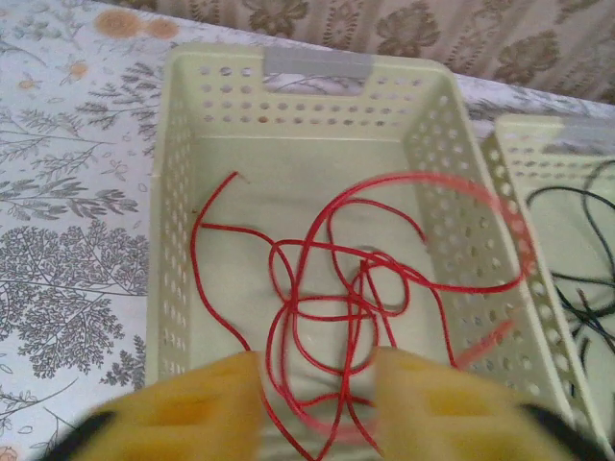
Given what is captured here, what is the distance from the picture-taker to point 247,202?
11.74 inches

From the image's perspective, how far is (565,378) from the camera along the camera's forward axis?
0.690 ft

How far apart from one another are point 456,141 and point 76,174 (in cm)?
28.9

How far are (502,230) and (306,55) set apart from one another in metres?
0.179

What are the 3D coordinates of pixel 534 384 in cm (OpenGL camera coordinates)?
(12.7, -8.7, -21.0)

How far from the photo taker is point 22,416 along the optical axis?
8.62 inches

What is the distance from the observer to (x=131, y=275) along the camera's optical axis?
0.263m

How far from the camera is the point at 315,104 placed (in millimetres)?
300

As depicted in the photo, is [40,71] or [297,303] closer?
[297,303]

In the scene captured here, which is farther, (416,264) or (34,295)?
(416,264)

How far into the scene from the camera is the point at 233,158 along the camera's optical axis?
1.024 feet

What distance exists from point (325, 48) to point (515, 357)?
33.1 centimetres

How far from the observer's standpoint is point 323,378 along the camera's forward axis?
25.4cm

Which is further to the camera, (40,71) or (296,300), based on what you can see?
(40,71)

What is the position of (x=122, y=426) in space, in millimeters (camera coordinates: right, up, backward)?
(-31, -32, -60)

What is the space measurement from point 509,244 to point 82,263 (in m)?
0.285

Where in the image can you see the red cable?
(331,303)

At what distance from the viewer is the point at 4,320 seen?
0.237m
